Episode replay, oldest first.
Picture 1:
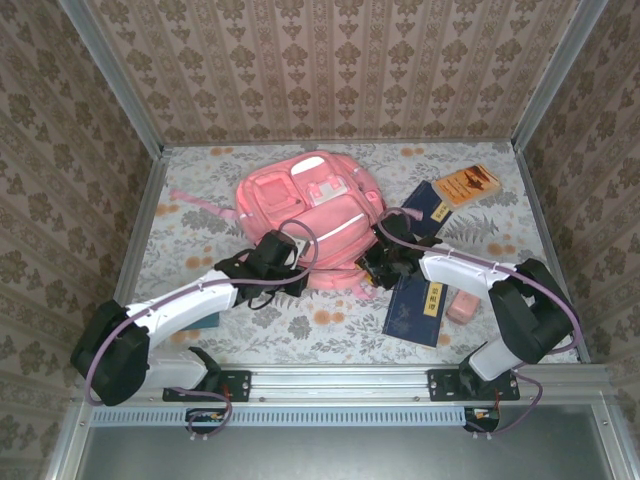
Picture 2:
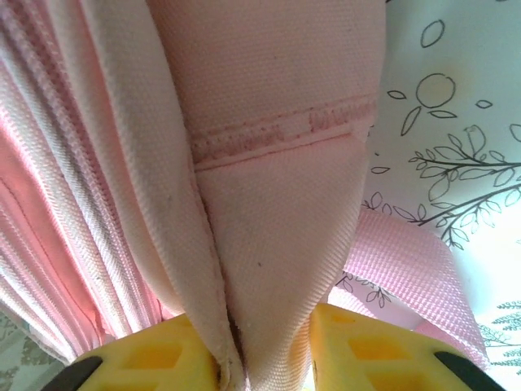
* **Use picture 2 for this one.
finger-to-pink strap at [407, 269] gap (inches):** 1.9
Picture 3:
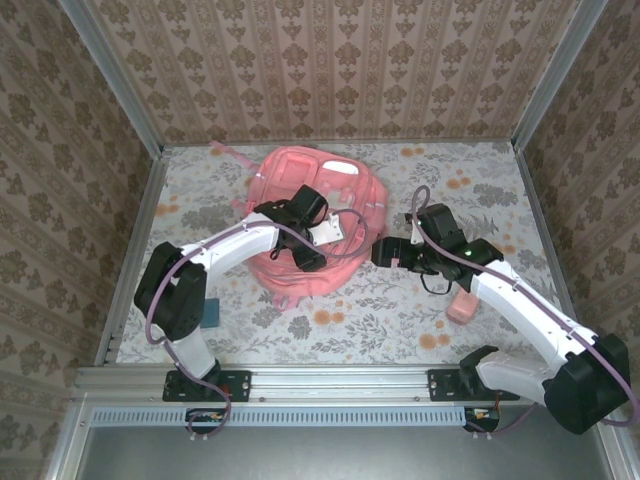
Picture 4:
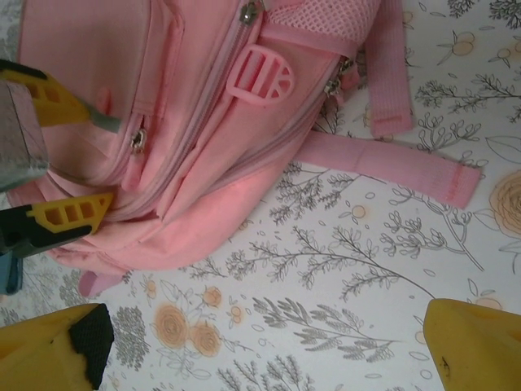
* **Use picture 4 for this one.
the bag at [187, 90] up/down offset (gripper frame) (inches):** up by 1.9
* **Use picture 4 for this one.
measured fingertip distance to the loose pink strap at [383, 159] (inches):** 6.3
